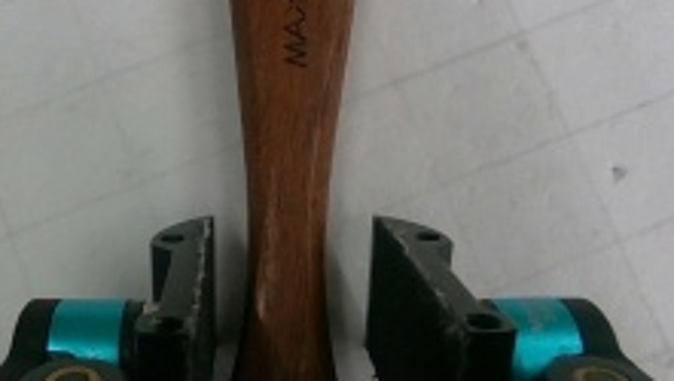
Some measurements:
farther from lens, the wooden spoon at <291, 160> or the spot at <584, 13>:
the spot at <584, 13>
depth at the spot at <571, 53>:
12.4 cm
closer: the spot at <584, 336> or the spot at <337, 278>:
the spot at <584, 336>
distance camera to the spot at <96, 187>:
10.8 cm
